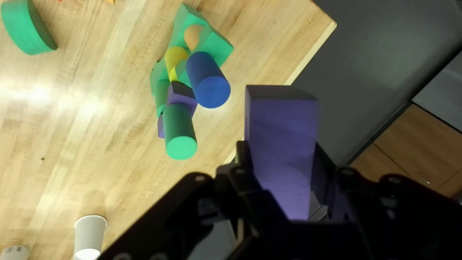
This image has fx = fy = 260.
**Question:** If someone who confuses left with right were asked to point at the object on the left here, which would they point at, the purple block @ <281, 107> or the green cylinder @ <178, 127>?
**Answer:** the purple block

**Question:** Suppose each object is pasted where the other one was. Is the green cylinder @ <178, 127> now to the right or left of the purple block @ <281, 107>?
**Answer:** right

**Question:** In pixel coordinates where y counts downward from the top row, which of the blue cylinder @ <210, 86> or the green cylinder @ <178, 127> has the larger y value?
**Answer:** the green cylinder

